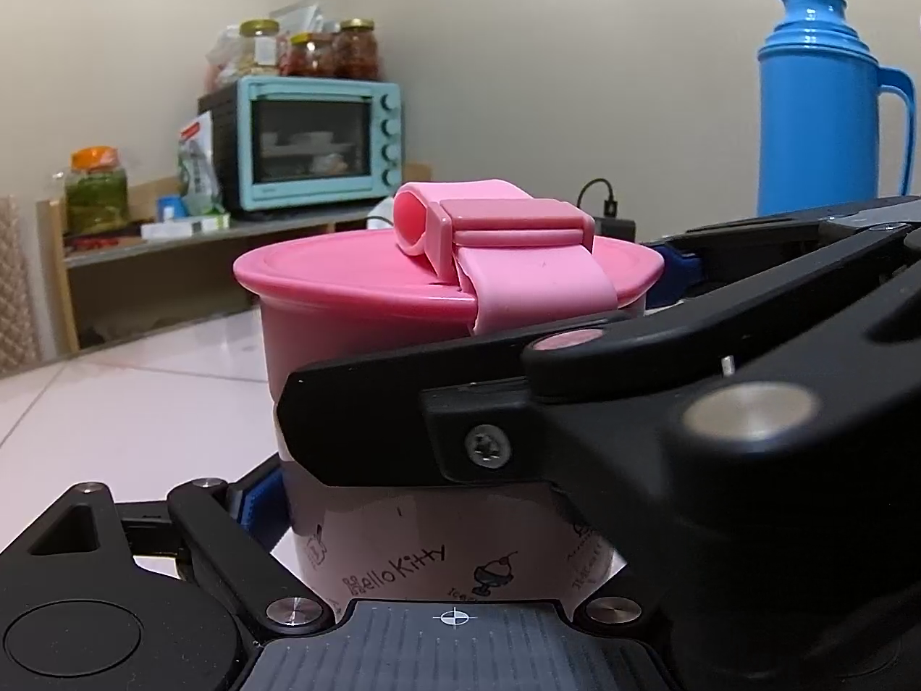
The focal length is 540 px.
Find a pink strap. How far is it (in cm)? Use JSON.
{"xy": [522, 251], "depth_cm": 7.3}
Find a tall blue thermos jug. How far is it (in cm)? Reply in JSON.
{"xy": [823, 82], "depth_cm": 35.1}
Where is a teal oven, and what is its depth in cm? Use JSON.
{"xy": [292, 140], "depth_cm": 113.1}
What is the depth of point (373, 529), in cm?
8.8
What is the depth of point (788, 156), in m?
0.394
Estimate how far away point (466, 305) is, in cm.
6.8
